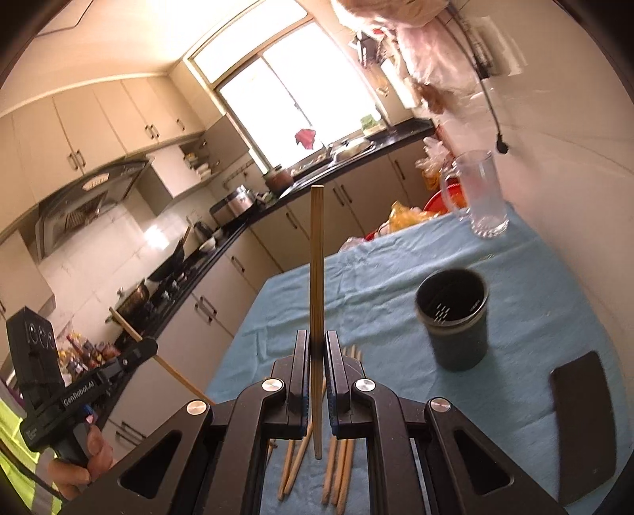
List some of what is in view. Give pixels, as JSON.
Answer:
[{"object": "black phone", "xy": [583, 420]}, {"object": "glass mug", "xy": [480, 194]}]

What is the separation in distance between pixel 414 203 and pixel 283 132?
1.288m

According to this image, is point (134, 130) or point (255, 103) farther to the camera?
point (255, 103)

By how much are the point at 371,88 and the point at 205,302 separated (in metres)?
1.831

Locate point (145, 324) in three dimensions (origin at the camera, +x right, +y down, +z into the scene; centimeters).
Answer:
(-87.3, 26.0, 103.5)

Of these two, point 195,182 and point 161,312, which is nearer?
point 161,312

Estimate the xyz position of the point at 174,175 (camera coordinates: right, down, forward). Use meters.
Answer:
(-1.037, -0.744, 1.517)

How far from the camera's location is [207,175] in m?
1.918

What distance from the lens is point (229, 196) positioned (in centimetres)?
161.6

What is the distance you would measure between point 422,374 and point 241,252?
4.880ft

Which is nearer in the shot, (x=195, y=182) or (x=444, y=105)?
(x=444, y=105)

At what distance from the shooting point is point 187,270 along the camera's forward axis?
1.425 metres

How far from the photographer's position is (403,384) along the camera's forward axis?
0.877 feet

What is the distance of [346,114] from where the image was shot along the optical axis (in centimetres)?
163.3

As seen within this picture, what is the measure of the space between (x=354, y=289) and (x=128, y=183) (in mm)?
1591

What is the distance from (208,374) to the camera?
1082 mm

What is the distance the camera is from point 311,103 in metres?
1.638

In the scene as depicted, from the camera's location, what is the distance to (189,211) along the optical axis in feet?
6.341
